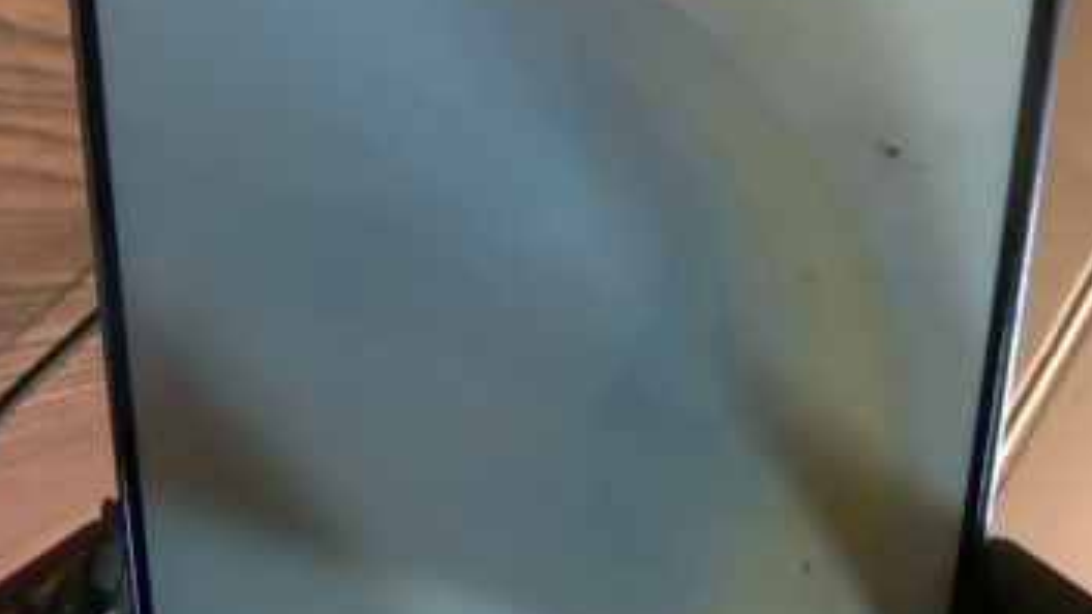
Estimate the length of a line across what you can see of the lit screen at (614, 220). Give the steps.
Physical size ~ 7.4 cm
Opposite edges: (97, 220), (1031, 220)
Size in pixels = 1031 - 97 = 934 px
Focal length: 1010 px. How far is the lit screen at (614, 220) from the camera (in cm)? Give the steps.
Depth = focal length * physical size / size in pixels = 1010 * 7.4 / 934 = 8.0 cm
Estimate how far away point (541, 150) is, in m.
0.079
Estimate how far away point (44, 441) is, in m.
0.281
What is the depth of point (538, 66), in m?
0.078
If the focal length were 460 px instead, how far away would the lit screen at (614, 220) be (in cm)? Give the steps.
Depth = focal length * physical size / size in pixels = 460 * 7.4 / 934 = 3.6 cm
